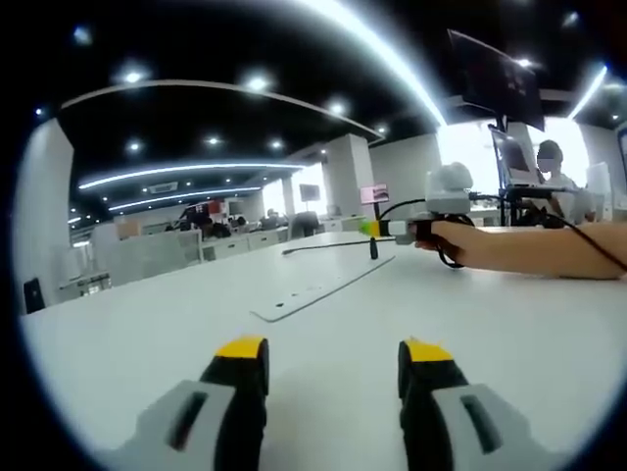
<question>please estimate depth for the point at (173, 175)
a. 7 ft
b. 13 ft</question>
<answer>b</answer>
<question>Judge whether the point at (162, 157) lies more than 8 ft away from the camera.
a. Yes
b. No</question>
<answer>a</answer>
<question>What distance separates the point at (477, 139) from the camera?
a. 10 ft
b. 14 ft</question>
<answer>a</answer>
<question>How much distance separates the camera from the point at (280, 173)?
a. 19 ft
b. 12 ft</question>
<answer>a</answer>
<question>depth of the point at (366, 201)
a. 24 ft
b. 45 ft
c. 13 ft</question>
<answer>c</answer>
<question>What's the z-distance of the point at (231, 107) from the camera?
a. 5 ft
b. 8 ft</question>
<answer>b</answer>
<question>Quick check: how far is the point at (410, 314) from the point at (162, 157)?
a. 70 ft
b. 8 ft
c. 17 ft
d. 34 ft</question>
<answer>c</answer>
